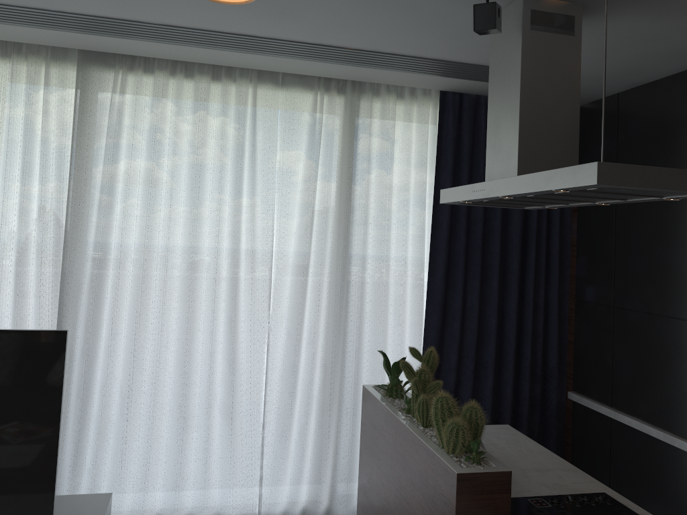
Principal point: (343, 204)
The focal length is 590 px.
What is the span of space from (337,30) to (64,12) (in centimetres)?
119

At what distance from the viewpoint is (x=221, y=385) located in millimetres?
3304

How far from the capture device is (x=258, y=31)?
2.71 meters

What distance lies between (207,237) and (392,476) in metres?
1.68

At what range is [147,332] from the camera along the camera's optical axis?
3.22 m

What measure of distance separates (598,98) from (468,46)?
1252mm

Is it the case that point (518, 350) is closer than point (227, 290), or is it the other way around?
point (227, 290)

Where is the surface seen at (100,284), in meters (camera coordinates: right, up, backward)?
(-1.28, -0.42, -3.14)

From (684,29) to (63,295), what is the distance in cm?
318

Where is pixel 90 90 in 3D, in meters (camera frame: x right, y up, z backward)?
(-1.36, 0.62, -3.19)

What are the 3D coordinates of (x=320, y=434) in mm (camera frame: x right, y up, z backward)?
(-133, -1317, -3399)

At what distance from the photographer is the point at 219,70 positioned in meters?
3.38

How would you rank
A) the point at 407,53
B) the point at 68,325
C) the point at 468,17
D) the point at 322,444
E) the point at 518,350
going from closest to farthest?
the point at 468,17, the point at 407,53, the point at 68,325, the point at 322,444, the point at 518,350

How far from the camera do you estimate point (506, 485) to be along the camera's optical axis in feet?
5.76

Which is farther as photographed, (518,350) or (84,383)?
(518,350)

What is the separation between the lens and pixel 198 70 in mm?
3303

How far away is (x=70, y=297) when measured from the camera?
3117mm

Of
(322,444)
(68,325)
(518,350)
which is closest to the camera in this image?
(68,325)

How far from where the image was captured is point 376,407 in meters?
2.50

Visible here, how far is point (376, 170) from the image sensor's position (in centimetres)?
359

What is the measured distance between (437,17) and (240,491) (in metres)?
2.68

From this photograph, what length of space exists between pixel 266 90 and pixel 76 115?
103cm

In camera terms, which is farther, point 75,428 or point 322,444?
point 322,444
